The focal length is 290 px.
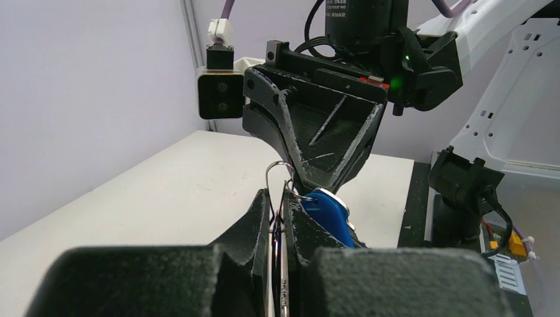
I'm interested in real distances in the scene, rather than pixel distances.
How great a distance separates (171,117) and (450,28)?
79.4cm

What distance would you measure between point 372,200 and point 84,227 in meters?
0.588

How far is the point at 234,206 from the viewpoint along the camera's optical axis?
1.961 ft

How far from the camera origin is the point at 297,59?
20.7 centimetres

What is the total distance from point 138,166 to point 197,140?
7.75 inches

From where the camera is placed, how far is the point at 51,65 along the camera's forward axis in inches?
22.95

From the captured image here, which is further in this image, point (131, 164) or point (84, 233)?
point (131, 164)

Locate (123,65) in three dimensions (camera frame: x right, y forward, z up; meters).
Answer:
(-0.404, 0.717, 0.242)

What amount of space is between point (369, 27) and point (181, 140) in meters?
0.799

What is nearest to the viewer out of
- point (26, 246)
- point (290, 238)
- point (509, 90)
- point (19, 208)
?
point (290, 238)

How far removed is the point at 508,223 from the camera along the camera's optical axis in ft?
1.378

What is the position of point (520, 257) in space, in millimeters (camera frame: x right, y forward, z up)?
(363, 433, -148)

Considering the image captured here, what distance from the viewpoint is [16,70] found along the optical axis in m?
0.537

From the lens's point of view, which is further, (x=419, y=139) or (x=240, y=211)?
(x=419, y=139)

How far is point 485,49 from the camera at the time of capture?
27.9 centimetres

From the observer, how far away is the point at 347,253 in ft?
0.109

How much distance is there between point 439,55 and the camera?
0.252 meters
